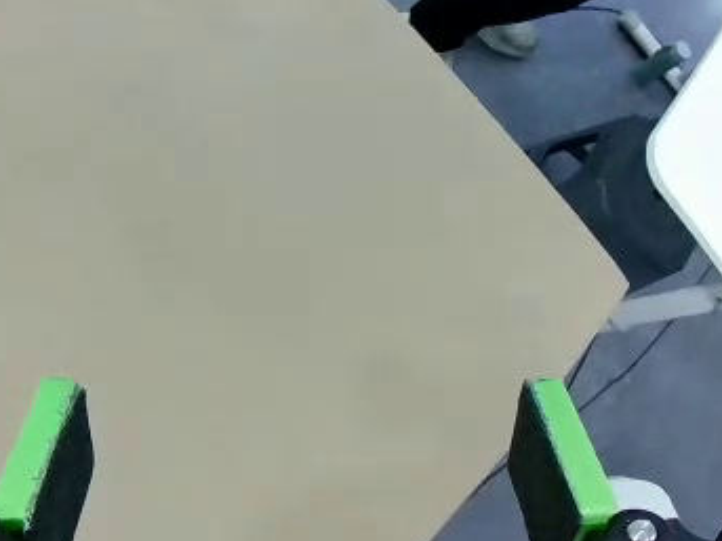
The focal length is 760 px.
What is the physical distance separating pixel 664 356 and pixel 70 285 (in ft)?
5.580

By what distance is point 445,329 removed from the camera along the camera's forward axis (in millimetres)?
694

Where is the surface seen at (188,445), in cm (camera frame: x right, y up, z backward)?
(-13.7, -14.3, -59.6)

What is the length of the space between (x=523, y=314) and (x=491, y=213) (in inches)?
4.01

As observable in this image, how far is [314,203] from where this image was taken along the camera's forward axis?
26.21 inches

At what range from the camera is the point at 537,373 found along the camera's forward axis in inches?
28.44

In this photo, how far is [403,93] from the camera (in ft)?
2.352

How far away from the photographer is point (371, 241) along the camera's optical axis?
68.1 cm

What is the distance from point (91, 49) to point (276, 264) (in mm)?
248

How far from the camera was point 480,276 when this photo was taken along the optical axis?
2.346ft

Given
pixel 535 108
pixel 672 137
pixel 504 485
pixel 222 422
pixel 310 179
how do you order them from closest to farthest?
pixel 222 422 → pixel 310 179 → pixel 672 137 → pixel 504 485 → pixel 535 108

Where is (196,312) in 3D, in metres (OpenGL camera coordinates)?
(-0.134, -0.036, -0.615)

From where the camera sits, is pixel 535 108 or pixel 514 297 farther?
pixel 535 108

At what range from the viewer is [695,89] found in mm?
877

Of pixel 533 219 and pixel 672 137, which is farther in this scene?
pixel 672 137

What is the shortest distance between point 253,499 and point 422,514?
15.3 cm

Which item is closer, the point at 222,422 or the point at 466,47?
the point at 222,422

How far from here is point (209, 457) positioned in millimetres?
601

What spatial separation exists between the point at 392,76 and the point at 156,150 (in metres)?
0.240

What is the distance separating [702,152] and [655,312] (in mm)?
401

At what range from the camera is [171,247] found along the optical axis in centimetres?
61.6

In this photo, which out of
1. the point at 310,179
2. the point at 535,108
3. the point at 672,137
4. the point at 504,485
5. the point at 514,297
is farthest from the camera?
the point at 535,108

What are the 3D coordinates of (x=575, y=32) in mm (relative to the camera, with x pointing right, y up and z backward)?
(600, 637, -1970)
